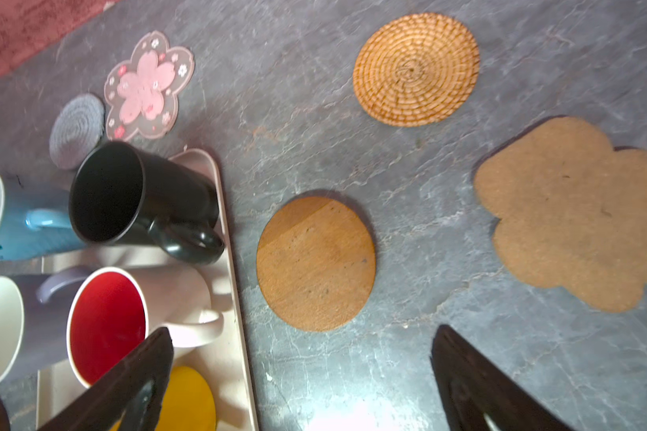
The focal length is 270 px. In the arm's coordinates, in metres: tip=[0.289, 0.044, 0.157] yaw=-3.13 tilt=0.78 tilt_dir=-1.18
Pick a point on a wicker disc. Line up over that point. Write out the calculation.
Wicker disc: at (418, 63)
Spot straight below the gripper: (355, 301)
Error right in the picture ≈ 0.065 m
Error up in the picture ≈ 0.196 m
Picture right, in the arm's axes = (cos(yaw), sin(yaw)) = (cos(-3.13), sin(-3.13)) = (-1.000, -0.012)
Picture up, in the arm's axes = (-sin(yaw), cos(yaw)) = (0.012, -1.000)
Move = error right · picture right + error up · picture up = 0.065 · (-1.000, -0.012) + 0.196 · (0.012, -1.000) = (-0.063, -0.197) m
New position = tip + move = (0.289, 0.044) + (-0.063, -0.197) = (0.226, -0.153) m
Length of the move = √((-0.063)² + (-0.197)²) = 0.207 m
Lined up to begin with (within 0.02 m)? 0.207 ≥ 0.02, so no
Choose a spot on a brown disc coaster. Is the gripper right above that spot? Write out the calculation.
Brown disc coaster: at (315, 257)
Spot straight below the gripper: (355, 301)
Error right in the picture ≈ -0.035 m
Error up in the picture ≈ 0.032 m
Picture right, in the arm's axes = (cos(yaw), sin(yaw)) = (cos(-3.13), sin(-3.13)) = (-1.000, -0.012)
Picture up, in the arm's axes = (-sin(yaw), cos(yaw)) = (0.012, -1.000)
Move = error right · picture right + error up · picture up = -0.035 · (-1.000, -0.012) + 0.032 · (0.012, -1.000) = (0.035, -0.032) m
New position = tip + move = (0.289, 0.044) + (0.035, -0.032) = (0.324, 0.012) m
Length of the move = √(0.035² + (-0.032)²) = 0.047 m
Lined up (within 0.02 m)? 0.047 ≥ 0.02, so no
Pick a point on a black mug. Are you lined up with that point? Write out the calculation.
Black mug: at (141, 201)
Spot straight below the gripper: (355, 301)
Error right in the picture ≈ -0.141 m
Error up in the picture ≈ 0.068 m
Picture right, in the arm's axes = (cos(yaw), sin(yaw)) = (cos(-3.13), sin(-3.13)) = (-1.000, -0.012)
Picture up, in the arm's axes = (-sin(yaw), cos(yaw)) = (0.012, -1.000)
Move = error right · picture right + error up · picture up = -0.141 · (-1.000, -0.012) + 0.068 · (0.012, -1.000) = (0.142, -0.066) m
New position = tip + move = (0.289, 0.044) + (0.142, -0.066) = (0.431, -0.022) m
Length of the move = √(0.142² + (-0.066)²) = 0.157 m
Lined up (within 0.02 m)? 0.157 ≥ 0.02, so no
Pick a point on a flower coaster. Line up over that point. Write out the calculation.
Flower coaster: at (146, 81)
Spot straight below the gripper: (355, 301)
Error right in the picture ≈ -0.270 m
Error up in the picture ≈ 0.250 m
Picture right, in the arm's axes = (cos(yaw), sin(yaw)) = (cos(-3.13), sin(-3.13)) = (-1.000, -0.012)
Picture up, in the arm's axes = (-sin(yaw), cos(yaw)) = (0.012, -1.000)
Move = error right · picture right + error up · picture up = -0.270 · (-1.000, -0.012) + 0.250 · (0.012, -1.000) = (0.273, -0.247) m
New position = tip + move = (0.289, 0.044) + (0.273, -0.247) = (0.562, -0.203) m
Length of the move = √(0.273² + (-0.247)²) = 0.368 m
Lined up to begin with (within 0.02 m)? 0.368 ≥ 0.02, so no
